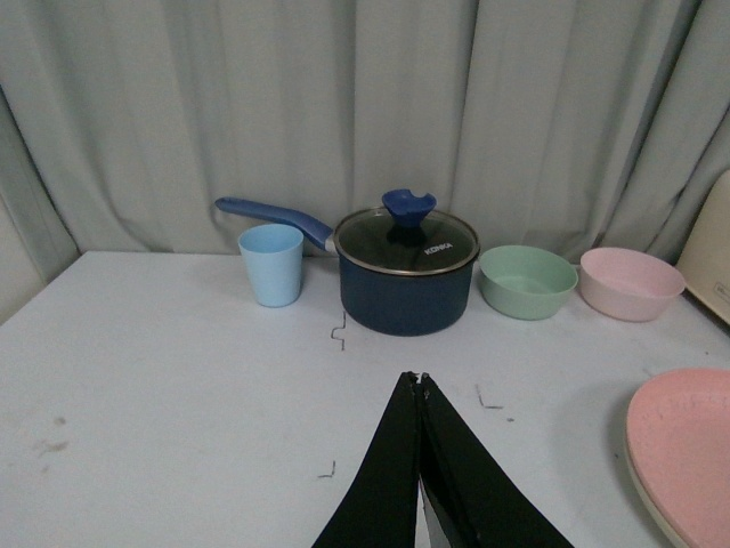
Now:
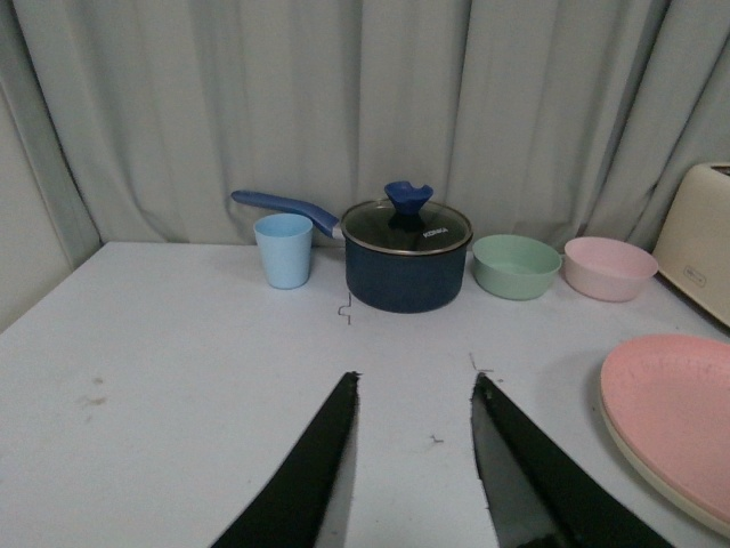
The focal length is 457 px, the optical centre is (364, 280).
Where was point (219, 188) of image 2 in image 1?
[202, 195]
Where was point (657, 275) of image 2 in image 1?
[684, 293]
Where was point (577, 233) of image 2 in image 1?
[594, 242]
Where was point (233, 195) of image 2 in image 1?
[217, 203]
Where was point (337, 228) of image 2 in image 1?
[330, 241]
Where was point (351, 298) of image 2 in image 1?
[346, 318]
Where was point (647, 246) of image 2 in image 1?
[670, 256]
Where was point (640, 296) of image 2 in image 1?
[665, 315]
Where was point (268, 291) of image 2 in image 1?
[255, 310]
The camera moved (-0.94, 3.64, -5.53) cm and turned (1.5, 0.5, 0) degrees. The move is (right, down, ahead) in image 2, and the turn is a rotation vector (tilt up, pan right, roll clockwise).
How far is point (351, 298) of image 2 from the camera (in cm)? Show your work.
In image 1: (346, 318)
Lens distortion: small
Without the rotation = (346, 318) rotated by (-1.5, -0.5, 0) degrees = (342, 330)
Disparity in y = 330 − 298 = 32 px
Pixels from centre = 330 − 280 = 50 px
Depth = (focal length × move down − pixels from centre × move ahead) / disparity = (457 × 3.64 − 50 × (-5.53)) / 32 = (1663.48 − (-276.5)) / 32 = 1939.98 / 32 = 60.6 cm
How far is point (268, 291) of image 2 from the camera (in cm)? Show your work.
In image 1: (255, 310)
Lens distortion: small
Without the rotation = (255, 310) rotated by (-1.5, -0.5, 0) degrees = (251, 322)
Disparity in y = 322 − 291 = 31 px
Pixels from centre = 322 − 280 = 42 px
Depth = (focal length × move down − pixels from centre × move ahead) / disparity = (457 × 3.64 − 42 × (-5.53)) / 31 = (1663.48 − (-232.26)) / 31 = 1895.74 / 31 = 61.2 cm
